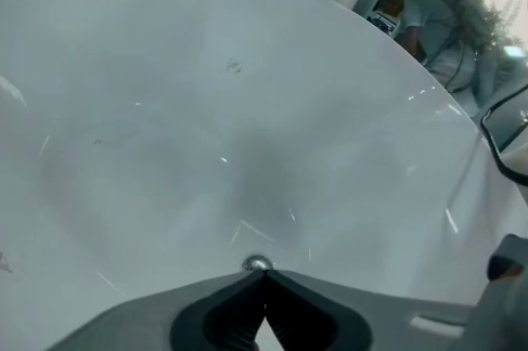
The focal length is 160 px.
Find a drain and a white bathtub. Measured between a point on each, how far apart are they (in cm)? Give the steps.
Drain: at (256, 262), depth ≈ 33.6 cm
White bathtub: at (132, 124), depth ≈ 35.7 cm
Offset in the image plane ≈ 48.7 cm
Depth offset = 35.7 − 33.6 = 2.1 cm
Distance = √(offset in the image plane² + depth offset²) = √(48.7² + 2.1²) = 48.7 cm
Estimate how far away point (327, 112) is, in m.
0.317
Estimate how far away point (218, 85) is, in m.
0.336
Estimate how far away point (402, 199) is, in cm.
28.5
